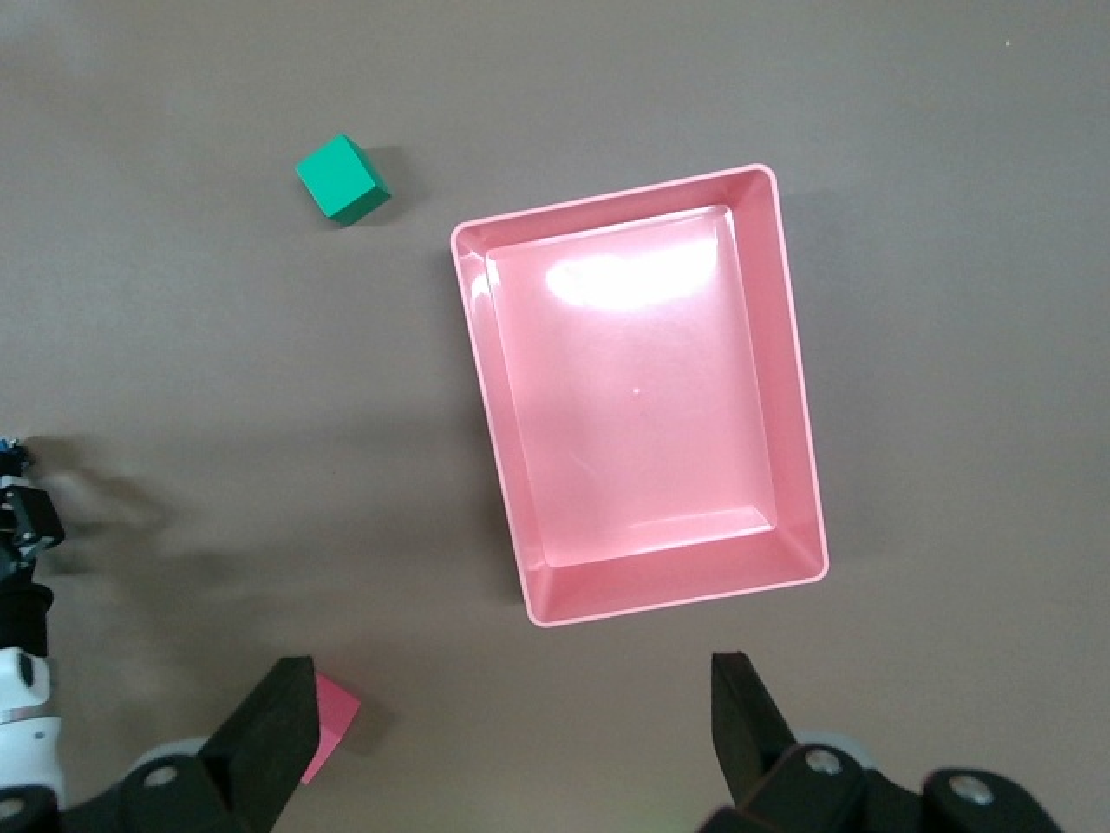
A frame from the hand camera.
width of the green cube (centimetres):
5
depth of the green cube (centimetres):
54
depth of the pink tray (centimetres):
60
